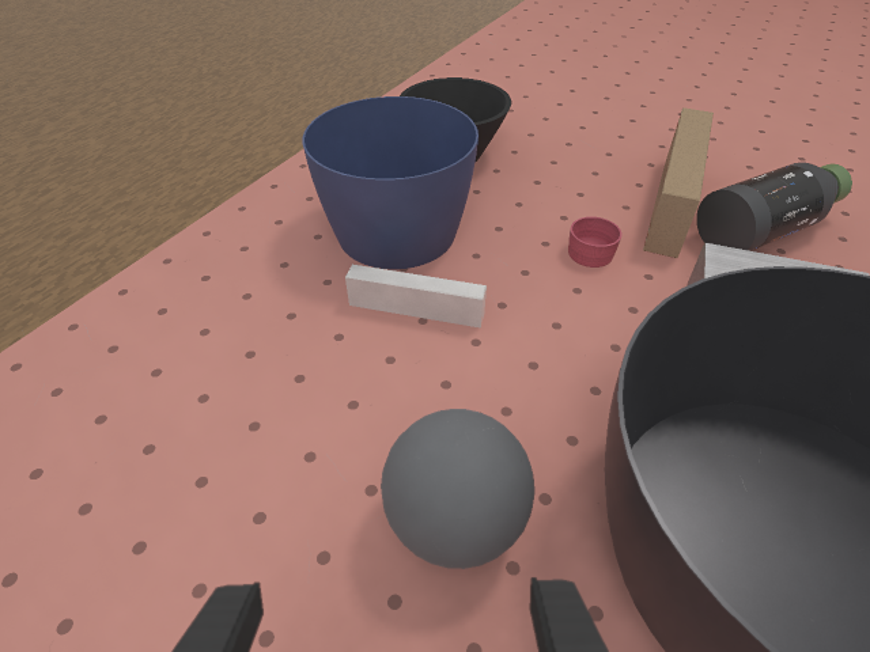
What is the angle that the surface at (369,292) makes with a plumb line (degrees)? 0 degrees
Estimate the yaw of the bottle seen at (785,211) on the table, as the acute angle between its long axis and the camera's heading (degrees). 63 degrees
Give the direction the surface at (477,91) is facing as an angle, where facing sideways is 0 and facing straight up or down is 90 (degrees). 23 degrees
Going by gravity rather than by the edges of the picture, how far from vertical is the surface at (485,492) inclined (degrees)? 53 degrees
